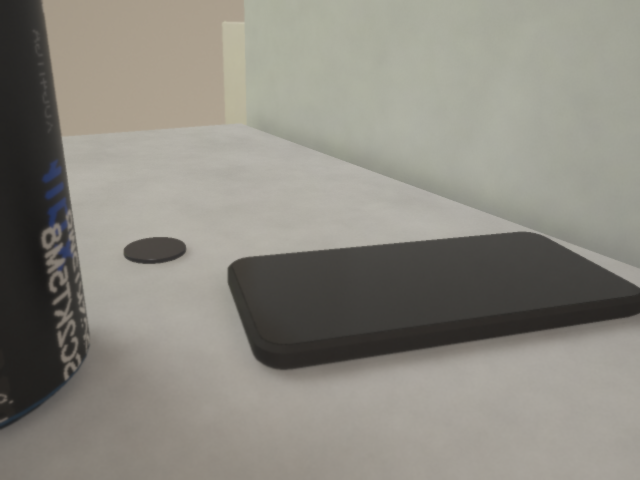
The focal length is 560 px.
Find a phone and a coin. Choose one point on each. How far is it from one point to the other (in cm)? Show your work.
Phone: pixel (417, 296), depth: about 18.6 cm
Coin: pixel (154, 250), depth: about 23.2 cm
Gap across the image: about 10.3 cm
Depth gap = 23.2 - 18.6 = 4.6 cm
Total distance = sqrt(gap across the image^2 + depth gap^2) = sqrt(10.3^2 + 4.6^2) = 11.3 cm
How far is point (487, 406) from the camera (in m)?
0.146
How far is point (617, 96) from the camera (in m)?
0.241
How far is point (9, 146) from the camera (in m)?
0.116
